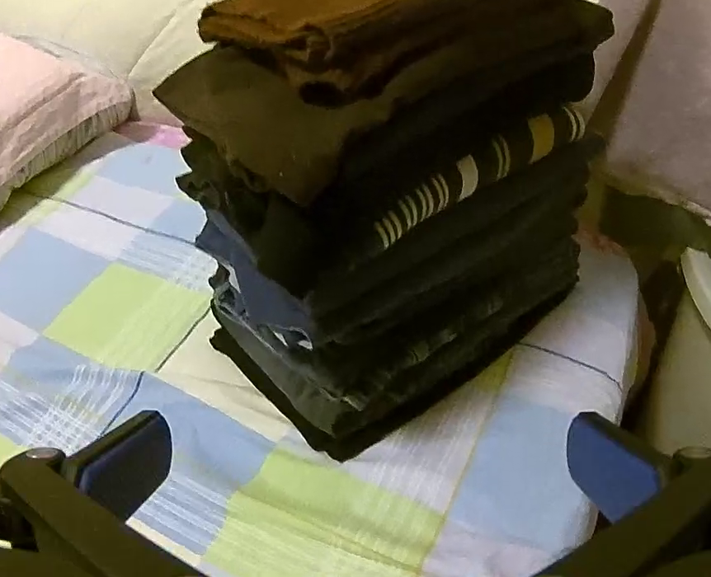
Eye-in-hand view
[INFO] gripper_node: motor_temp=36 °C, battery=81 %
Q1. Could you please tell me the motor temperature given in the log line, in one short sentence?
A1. The motor temperature is 36 °C.

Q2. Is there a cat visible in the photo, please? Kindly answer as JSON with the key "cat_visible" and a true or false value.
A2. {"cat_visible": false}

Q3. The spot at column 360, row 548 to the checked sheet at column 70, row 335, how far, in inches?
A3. 17.0

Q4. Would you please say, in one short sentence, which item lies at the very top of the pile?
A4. A folded brown item of fabric lies on top of the pile.

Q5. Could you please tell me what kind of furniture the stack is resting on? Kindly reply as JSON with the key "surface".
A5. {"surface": "bed"}

